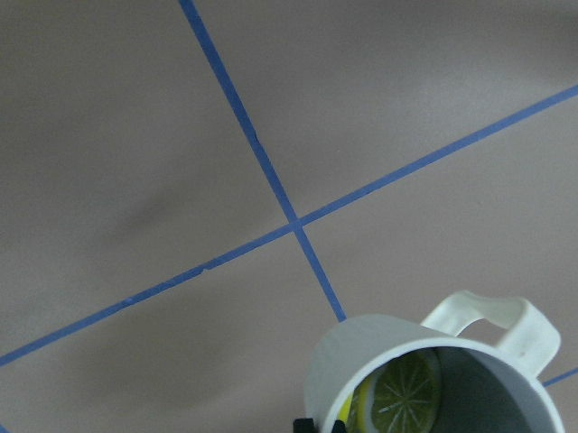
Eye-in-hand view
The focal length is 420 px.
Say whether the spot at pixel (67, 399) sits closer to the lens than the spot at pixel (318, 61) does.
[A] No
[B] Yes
[A] No
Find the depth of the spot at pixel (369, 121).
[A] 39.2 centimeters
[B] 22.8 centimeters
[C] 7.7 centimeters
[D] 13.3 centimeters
[A] 39.2 centimeters
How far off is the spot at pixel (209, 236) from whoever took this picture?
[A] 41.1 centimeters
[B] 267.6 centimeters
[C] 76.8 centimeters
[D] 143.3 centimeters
[A] 41.1 centimeters
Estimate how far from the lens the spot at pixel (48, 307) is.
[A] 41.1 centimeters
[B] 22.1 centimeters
[A] 41.1 centimeters
